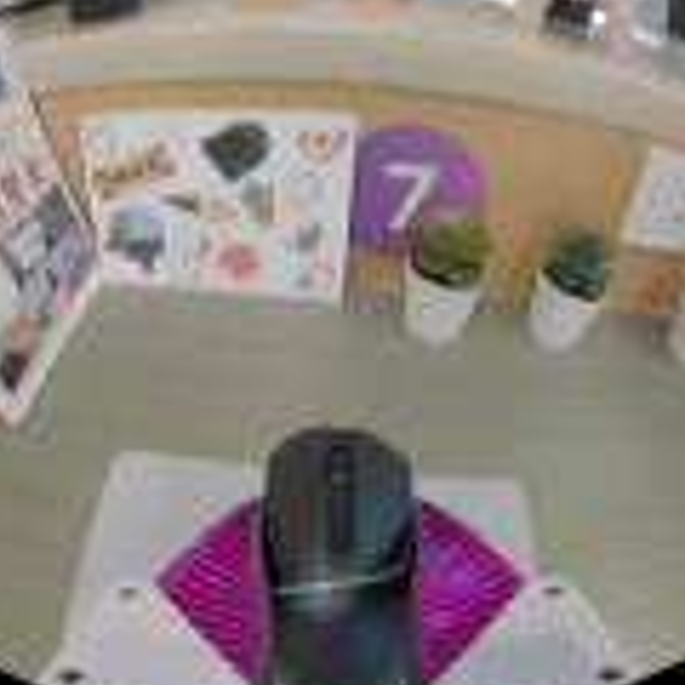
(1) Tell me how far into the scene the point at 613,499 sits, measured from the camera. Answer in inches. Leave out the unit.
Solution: 11.3
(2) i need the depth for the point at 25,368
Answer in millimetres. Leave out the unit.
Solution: 300
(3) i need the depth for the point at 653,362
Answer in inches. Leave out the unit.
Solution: 14.7
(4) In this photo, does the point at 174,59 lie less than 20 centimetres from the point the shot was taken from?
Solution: No.
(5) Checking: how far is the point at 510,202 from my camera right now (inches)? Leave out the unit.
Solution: 13.7
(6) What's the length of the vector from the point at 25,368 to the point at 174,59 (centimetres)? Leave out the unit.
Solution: 23.5
